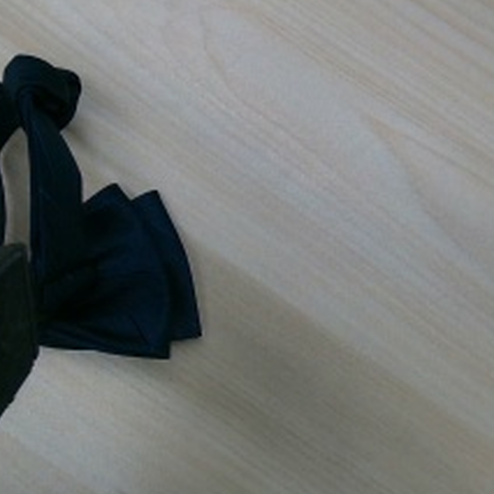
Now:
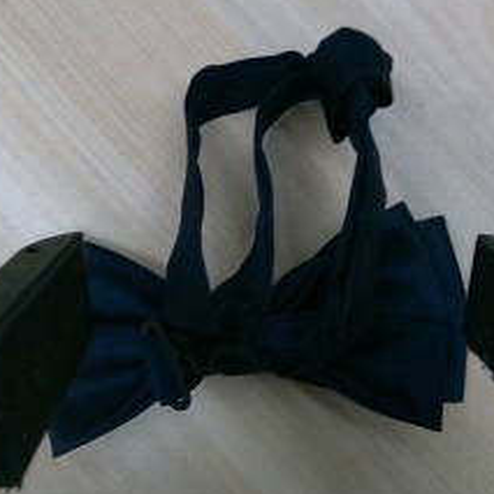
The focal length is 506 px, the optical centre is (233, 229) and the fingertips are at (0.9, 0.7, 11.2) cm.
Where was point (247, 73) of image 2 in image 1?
out of view
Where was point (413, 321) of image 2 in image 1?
[135, 275]
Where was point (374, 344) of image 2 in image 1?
[106, 299]
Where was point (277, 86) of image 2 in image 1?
out of view
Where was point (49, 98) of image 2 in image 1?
out of view
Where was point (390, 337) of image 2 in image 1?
[119, 292]
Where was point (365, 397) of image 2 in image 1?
[104, 344]
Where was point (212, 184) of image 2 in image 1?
out of view
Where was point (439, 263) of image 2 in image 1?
[153, 226]
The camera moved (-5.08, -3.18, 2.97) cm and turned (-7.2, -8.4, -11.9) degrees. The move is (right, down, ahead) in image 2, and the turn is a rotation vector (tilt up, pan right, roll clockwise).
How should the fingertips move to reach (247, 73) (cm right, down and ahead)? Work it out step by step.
Match in image 1: out of view, so can't triangulate
Estimated depth ≈ 12.7 cm
Right of the camera = (x - centre x) × depth / focal length = (247 - 233) × 12.7 / 506 = 0.4 cm
Down from the camera = (y - centre y) × depth / focal length = (73 - 229) × 12.7 / 506 = -3.9 cm
From the fingertips = (right, down, depth) - fingertips = (0.4, -3.9, 12.7) - (0.9, 0.7, 11.2) = (-0.5, -4.6, 1.5) cm
Between the fingers? no
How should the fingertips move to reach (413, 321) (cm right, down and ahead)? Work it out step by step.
Match in image 1: (135, 275)
Lens distortion: small
With the camera's turn undone = (135, 275) rotated by (7.2, 8.4, 11.9) degrees = (209, 198)
Parallax in x = 209 - 413 = -204 px
Pixels from centre = 209 - 233 = -24 px
Depth = (focal length × move right - pixels from centre × move ahead) / parallax = (506 × (-5.08) - (-24) × 2.97) / (-204) = (-2570.48 - (-71.28)) / (-204) = -2499.2 / (-204) = 12.3 cm
Right of the camera = (x - centre x) × depth / focal length = (413 - 233) × 12.3 / 506 = 4.4 cm
Down from the camera = (y - centre y) × depth / focal length = (321 - 229) × 12.3 / 506 = 2.2 cm
From the fingertips = (right, down, depth) - fingertips = (4.4, 2.2, 12.3) - (0.9, 0.7, 11.2) = (3.5, 1.5, 1.1) cm
Between the fingers? no
